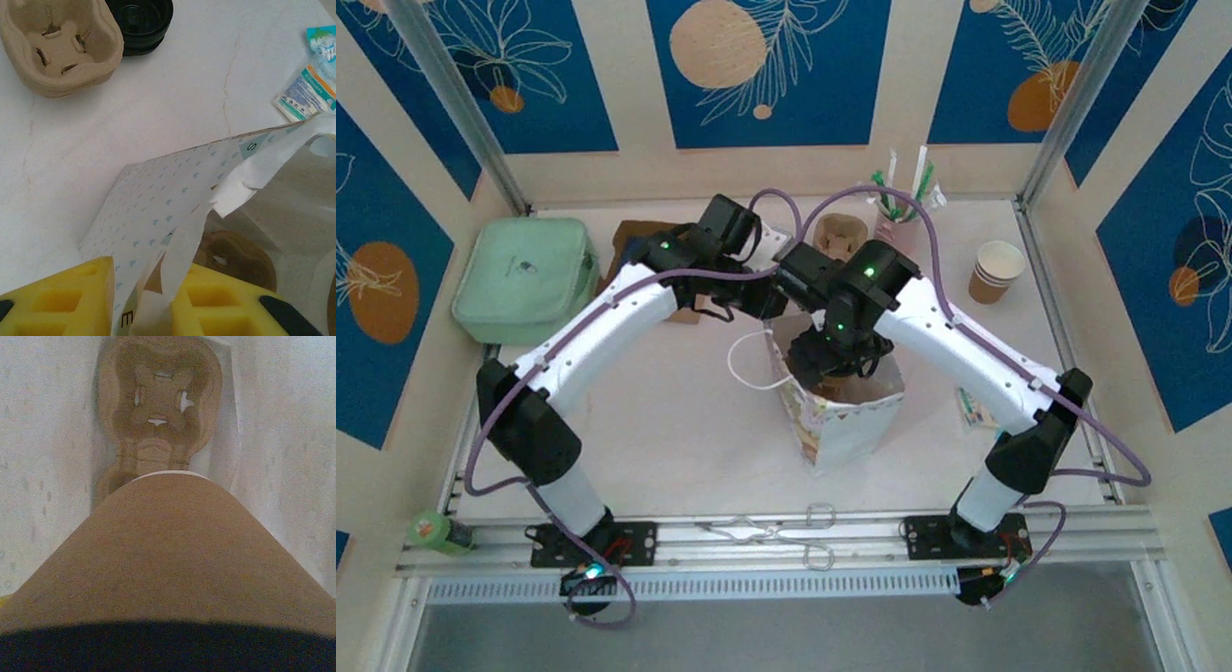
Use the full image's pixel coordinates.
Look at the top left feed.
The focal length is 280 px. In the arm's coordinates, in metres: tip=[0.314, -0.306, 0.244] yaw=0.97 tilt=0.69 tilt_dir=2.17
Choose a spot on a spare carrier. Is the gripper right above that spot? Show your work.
Spare carrier: at (61, 42)
Where the gripper would land: (78, 236)
Error right in the image ≈ -0.027 m
Error up in the image ≈ 0.207 m
Image right, in the arm's axes = (cos(yaw), sin(yaw)) = (cos(0.97), sin(0.97)) = (0.565, 0.825)
Image up, in the arm's axes = (-sin(yaw), cos(yaw)) = (-0.825, 0.565)
Move = error right × image right + error up × image up = -0.027 × (0.565, 0.825) + 0.207 × (-0.825, 0.565) = (-0.186, 0.095) m
Target = tip + move = (0.314, -0.306) + (-0.186, 0.095) = (0.128, -0.211) m
Length of the move = √((-0.186)² + 0.095²) = 0.209 m
Lined up (within 0.02 m)? 0.209 ≥ 0.02, so no
